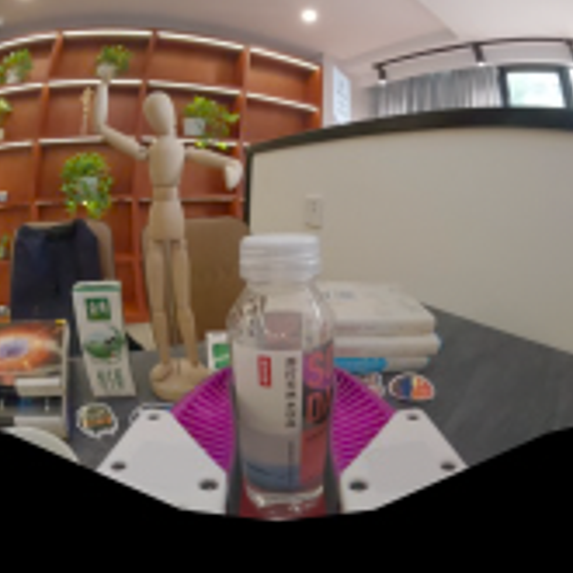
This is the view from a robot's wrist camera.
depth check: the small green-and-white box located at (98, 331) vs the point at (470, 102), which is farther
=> point at (470, 102)
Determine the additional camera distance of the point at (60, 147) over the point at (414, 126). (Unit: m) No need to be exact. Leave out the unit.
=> 1.0
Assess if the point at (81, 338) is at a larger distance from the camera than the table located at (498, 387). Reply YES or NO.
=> NO
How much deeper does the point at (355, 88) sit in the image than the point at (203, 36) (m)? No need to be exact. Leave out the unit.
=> 0.8
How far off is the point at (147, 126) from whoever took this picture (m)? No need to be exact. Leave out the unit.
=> 1.8
